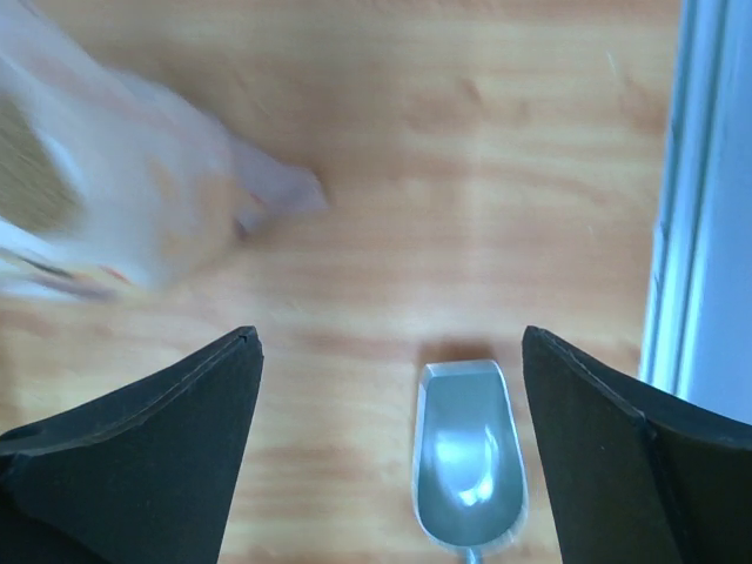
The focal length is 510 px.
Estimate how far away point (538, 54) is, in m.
0.348
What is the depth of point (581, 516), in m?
0.103
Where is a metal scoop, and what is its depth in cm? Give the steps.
Location: (470, 482)
Edges: (414, 462), (522, 462)
Apparent size = 522 - 414 = 108 px
Actual size ≈ 8.0 cm
Distance from the camera = focal length × actual size / apparent size = 510 × 8.0 / 108 = 37.8 cm
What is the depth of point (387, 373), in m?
0.386
